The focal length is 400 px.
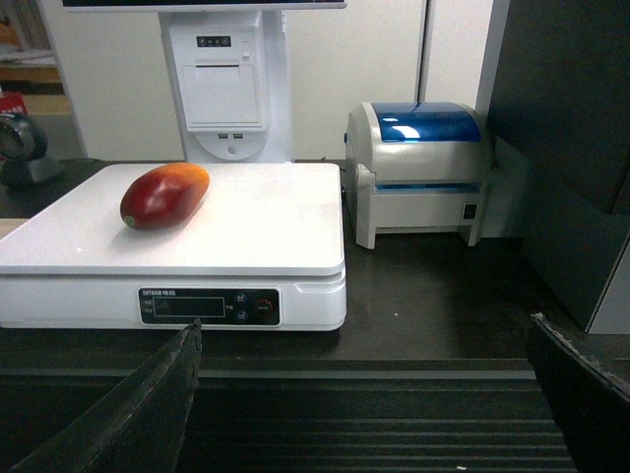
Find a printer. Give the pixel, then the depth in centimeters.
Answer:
[423,173], 49.7 centimeters

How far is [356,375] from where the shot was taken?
0.385 metres

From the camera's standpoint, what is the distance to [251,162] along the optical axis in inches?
26.65

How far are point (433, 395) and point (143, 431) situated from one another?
38.2 centimetres

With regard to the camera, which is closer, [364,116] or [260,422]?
[260,422]

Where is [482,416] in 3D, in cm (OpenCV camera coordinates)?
(17.1, 18.1, 41.8)

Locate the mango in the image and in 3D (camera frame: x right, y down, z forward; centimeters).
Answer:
[163,194], at (-15.4, -5.0, 38.9)

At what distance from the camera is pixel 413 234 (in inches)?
23.17

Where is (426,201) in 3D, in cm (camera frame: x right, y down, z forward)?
(13.7, -5.7, 51.4)

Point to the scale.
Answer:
[266, 222]

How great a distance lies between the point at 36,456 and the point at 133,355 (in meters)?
0.354

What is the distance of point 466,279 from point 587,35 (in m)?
0.277

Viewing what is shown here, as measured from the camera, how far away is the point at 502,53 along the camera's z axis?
45.0 centimetres

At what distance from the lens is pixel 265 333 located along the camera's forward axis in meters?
0.407

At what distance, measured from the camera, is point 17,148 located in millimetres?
740

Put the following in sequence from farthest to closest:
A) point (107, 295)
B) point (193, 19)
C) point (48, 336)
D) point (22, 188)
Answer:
point (22, 188)
point (193, 19)
point (48, 336)
point (107, 295)

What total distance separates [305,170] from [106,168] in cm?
29.7

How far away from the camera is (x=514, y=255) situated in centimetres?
53.6

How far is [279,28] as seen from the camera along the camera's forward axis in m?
0.584

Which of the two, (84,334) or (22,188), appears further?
(22,188)
